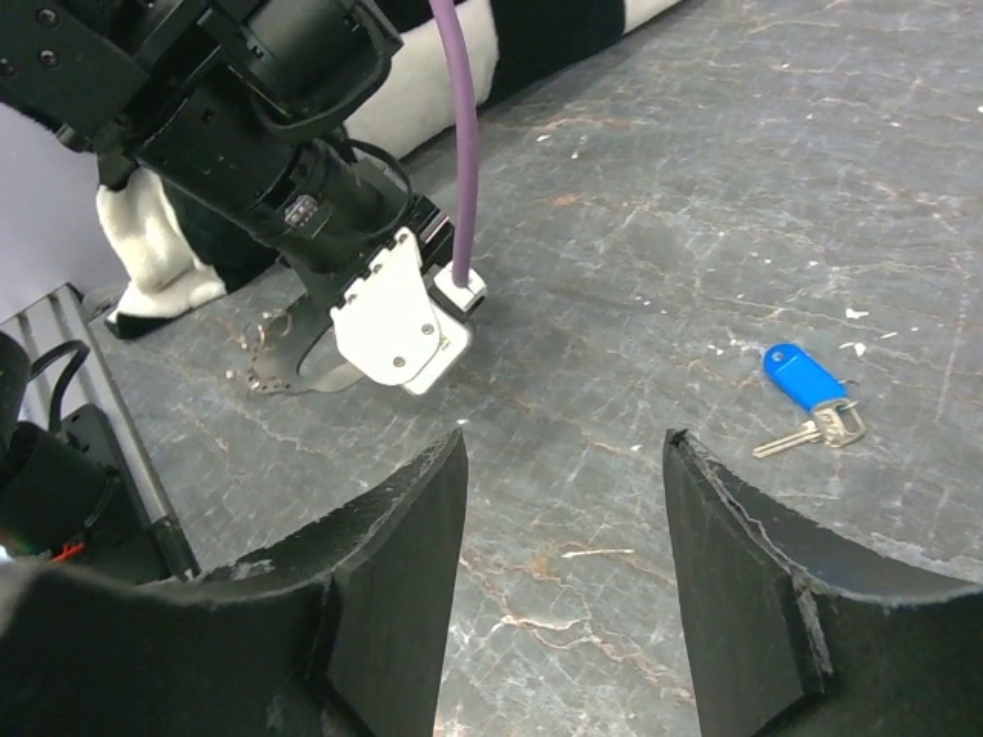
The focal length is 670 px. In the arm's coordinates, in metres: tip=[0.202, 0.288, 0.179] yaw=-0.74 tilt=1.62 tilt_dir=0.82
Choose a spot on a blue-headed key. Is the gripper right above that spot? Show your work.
Blue-headed key: pixel (834, 426)
Where the gripper would land: (671, 676)
Offset right in the image ≈ 0.090 m
Offset up in the image ≈ 0.106 m
Image right, in the arm's axes = (cos(yaw), sin(yaw)) = (cos(-0.74), sin(-0.74)) = (0.738, -0.674)
Image up, in the arm's axes = (-sin(yaw), cos(yaw)) = (0.674, 0.738)
Move = offset right × image right + offset up × image up = 0.090 × (0.738, -0.674) + 0.106 × (0.674, 0.738) = (0.138, 0.018) m
Goal = tip + move = (0.202, 0.288) + (0.138, 0.018) = (0.340, 0.306) m
Length of the move = √(0.138² + 0.018²) = 0.139 m
Lined up (within 0.02 m)? 0.139 ≥ 0.02, so no
